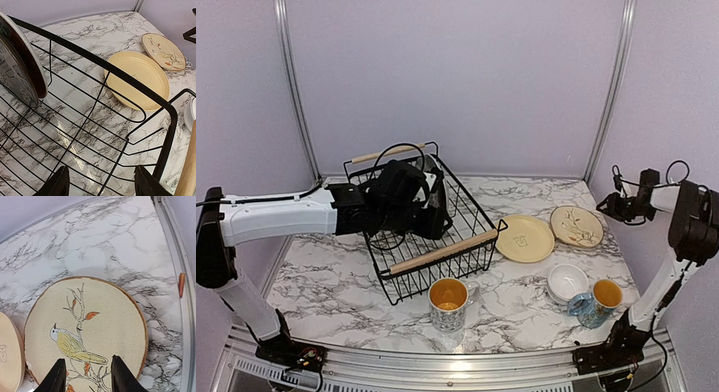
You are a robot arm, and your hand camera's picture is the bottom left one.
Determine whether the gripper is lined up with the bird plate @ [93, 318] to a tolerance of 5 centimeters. Yes.
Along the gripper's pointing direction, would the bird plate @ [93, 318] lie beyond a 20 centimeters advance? No.
